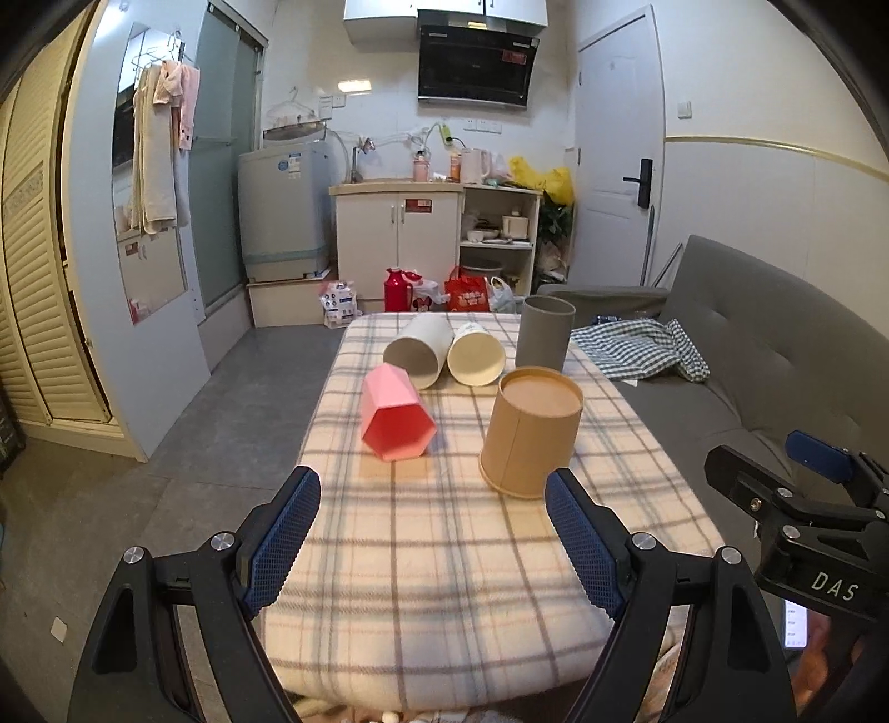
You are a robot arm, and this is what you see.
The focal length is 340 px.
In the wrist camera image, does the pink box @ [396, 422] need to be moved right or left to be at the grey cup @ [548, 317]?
Right
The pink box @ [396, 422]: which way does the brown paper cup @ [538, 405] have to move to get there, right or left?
Left
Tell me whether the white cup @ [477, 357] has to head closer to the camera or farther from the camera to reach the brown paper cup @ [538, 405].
Closer
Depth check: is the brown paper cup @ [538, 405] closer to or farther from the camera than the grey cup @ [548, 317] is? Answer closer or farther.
Closer
